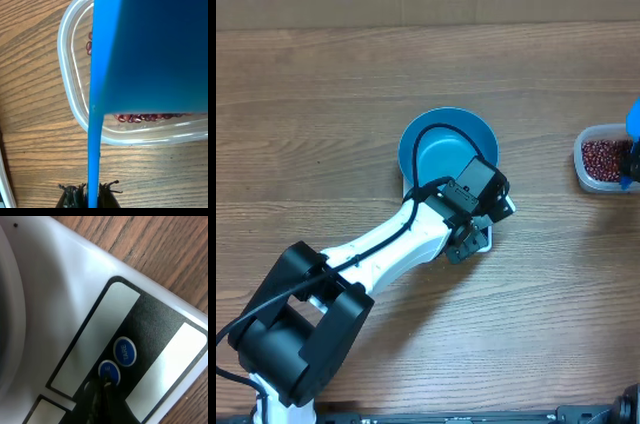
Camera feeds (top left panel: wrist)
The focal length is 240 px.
point (132, 173) minus point (101, 205) depth (centimeters) = 17.1
dist point (3, 56) to point (10, 101) (centimeters) = 5.5
range to point (133, 198) (centimeters) = 24.8
camera-to-point (10, 101) distance (centimeters) = 28.9
